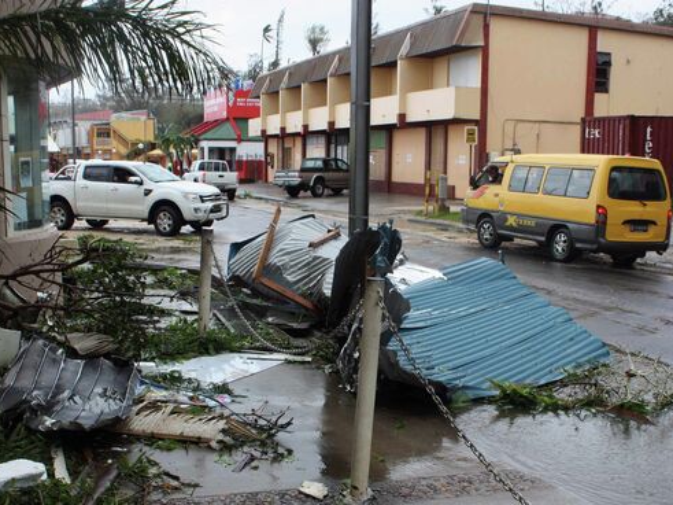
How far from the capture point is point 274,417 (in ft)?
19.7

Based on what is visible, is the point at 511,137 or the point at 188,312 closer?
the point at 188,312

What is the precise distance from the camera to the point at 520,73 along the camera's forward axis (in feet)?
110

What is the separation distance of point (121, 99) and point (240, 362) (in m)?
2.63

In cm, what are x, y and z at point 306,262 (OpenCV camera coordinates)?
(-34, 12, 935)

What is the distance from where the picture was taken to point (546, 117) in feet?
113

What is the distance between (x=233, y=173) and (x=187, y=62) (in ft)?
108

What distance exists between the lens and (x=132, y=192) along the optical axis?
66.6 feet

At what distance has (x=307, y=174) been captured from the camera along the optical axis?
127 feet

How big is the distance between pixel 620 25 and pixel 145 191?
24005 mm

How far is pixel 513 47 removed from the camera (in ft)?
109

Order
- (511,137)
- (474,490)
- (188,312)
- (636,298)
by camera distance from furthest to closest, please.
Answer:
(511,137) → (636,298) → (188,312) → (474,490)

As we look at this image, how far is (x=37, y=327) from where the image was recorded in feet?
21.9

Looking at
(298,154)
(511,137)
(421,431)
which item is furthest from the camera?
(298,154)

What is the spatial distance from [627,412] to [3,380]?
4617 mm

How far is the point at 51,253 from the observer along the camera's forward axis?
7496mm

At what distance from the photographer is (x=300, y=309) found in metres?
9.13

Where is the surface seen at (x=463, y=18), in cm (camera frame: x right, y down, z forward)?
(507, -930, 3260)

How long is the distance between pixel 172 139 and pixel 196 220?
1594 inches

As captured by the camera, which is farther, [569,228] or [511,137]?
[511,137]

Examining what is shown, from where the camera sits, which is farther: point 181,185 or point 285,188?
point 285,188

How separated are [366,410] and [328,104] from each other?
41190mm

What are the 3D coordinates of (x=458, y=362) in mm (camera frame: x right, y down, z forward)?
(1049, 948, 7040)
